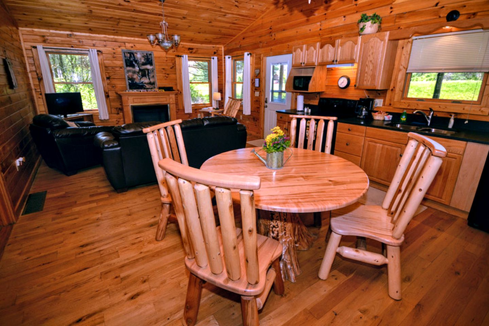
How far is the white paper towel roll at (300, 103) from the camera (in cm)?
458.6
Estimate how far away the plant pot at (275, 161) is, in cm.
165.8
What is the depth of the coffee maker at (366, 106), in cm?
364.1
